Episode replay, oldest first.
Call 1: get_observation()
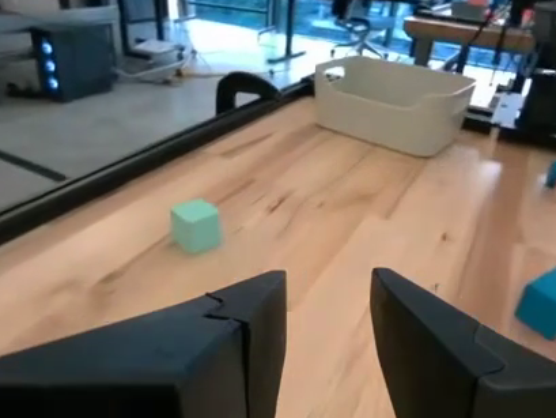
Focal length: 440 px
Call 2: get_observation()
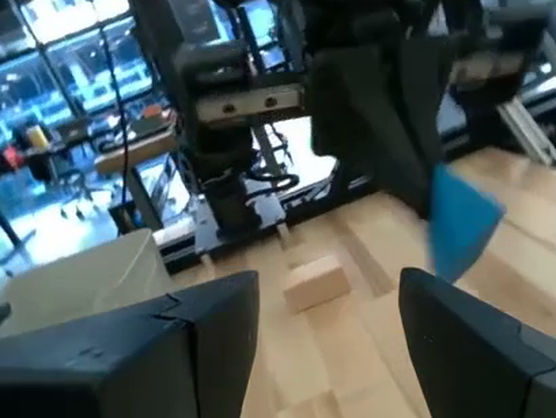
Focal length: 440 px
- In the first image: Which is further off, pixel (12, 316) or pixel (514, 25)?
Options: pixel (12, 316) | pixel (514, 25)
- pixel (514, 25)
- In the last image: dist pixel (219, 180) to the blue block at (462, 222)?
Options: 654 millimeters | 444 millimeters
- 444 millimeters
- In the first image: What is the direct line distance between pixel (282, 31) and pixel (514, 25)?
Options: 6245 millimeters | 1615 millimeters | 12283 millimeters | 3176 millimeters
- 3176 millimeters
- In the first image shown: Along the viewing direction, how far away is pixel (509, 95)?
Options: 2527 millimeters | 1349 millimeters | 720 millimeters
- 720 millimeters
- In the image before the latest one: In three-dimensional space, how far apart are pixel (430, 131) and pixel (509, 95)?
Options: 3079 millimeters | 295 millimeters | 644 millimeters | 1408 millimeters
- 295 millimeters
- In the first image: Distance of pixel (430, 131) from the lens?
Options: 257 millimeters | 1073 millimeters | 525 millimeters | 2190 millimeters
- 525 millimeters
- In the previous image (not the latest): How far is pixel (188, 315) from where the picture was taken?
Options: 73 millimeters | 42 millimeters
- 73 millimeters
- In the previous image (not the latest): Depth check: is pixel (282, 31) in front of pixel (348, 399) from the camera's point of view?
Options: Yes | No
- No
